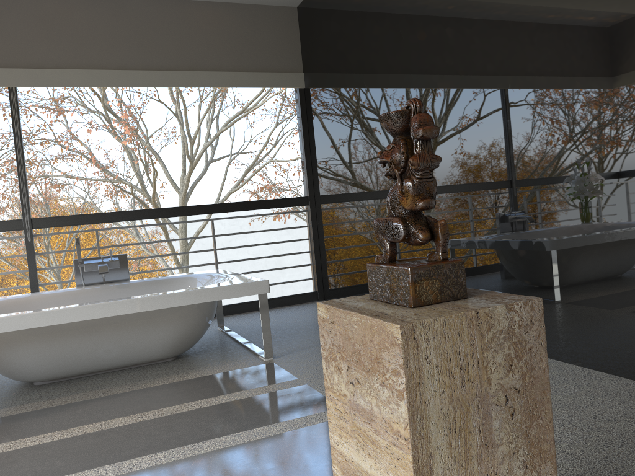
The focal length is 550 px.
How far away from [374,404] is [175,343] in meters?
2.84

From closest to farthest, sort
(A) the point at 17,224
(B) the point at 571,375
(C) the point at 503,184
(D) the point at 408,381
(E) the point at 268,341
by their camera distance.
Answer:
(D) the point at 408,381 → (B) the point at 571,375 → (C) the point at 503,184 → (E) the point at 268,341 → (A) the point at 17,224

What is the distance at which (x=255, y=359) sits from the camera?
3.51 metres

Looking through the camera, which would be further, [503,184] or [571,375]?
[503,184]

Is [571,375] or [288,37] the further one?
[288,37]

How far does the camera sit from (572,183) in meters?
2.68

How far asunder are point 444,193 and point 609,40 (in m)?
1.41

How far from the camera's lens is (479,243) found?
11.0 feet

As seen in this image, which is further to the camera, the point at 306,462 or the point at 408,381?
the point at 306,462

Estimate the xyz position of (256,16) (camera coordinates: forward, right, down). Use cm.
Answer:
(540, -60, -212)

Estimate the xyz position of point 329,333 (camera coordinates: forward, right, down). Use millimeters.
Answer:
(1090, 24, 201)

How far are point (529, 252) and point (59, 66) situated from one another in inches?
160

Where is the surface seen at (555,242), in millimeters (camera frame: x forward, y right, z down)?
(2814, 1217, 52)

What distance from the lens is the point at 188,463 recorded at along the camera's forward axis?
6.74 feet

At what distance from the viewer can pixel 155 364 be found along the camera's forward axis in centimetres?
362

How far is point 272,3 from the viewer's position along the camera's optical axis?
17.8 feet

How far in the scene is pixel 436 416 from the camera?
86 centimetres

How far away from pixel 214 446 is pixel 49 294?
2.44m

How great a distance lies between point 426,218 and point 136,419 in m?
2.08

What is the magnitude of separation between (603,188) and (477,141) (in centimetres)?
90

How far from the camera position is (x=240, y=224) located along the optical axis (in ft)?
23.5

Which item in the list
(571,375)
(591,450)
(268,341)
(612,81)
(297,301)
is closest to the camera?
(591,450)

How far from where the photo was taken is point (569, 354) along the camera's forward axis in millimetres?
2802
